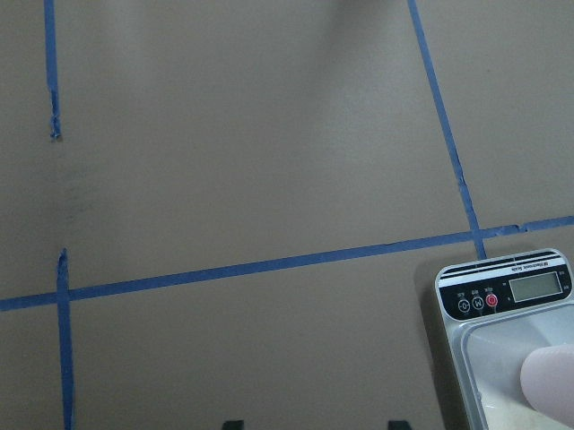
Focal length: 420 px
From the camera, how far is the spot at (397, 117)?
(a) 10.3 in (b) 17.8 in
(b) 17.8 in
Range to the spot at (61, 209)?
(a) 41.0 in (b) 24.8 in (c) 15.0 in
(c) 15.0 in
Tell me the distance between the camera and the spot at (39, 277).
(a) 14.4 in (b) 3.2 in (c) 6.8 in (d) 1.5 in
(a) 14.4 in
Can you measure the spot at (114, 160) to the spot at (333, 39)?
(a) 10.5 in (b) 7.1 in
(a) 10.5 in
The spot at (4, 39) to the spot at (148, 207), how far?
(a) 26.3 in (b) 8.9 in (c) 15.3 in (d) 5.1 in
(b) 8.9 in
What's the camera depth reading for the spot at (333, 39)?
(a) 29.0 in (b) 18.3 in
(b) 18.3 in
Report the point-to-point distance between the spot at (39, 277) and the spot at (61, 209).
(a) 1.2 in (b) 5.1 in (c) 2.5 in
(c) 2.5 in
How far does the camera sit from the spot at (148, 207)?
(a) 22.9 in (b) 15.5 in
(b) 15.5 in
